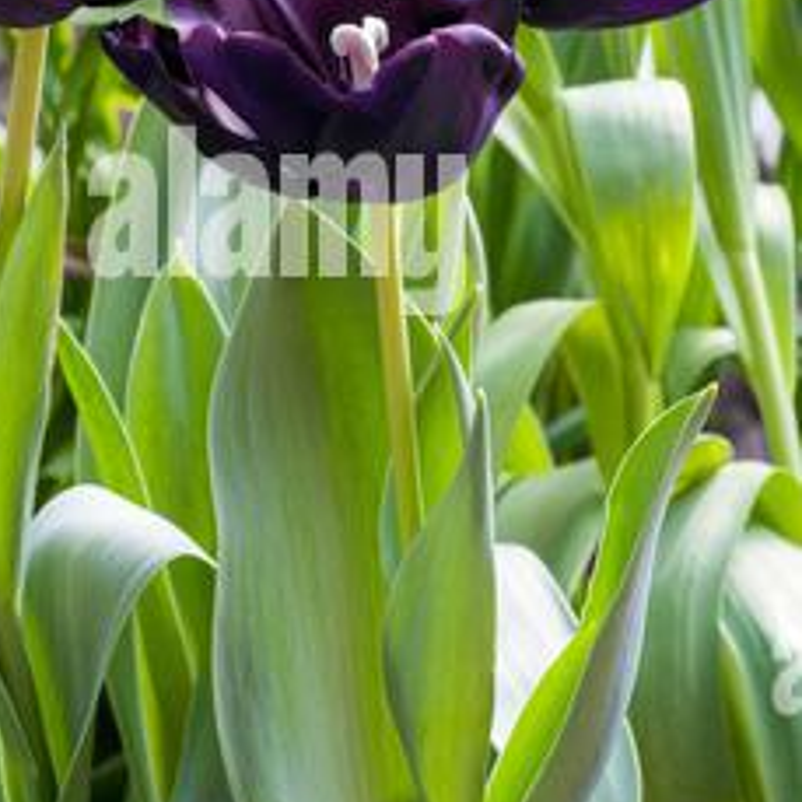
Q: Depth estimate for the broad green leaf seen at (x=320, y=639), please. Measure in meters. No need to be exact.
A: Roughly 0.87 m.
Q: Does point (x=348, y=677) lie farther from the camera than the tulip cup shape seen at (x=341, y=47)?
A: Yes.
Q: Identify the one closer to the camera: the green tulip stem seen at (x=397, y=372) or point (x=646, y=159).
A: The green tulip stem seen at (x=397, y=372).
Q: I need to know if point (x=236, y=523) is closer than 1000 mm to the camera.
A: Yes.
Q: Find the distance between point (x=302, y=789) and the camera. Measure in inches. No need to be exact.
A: Roughly 34 in.
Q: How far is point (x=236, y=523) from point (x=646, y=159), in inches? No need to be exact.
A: Roughly 9 in.
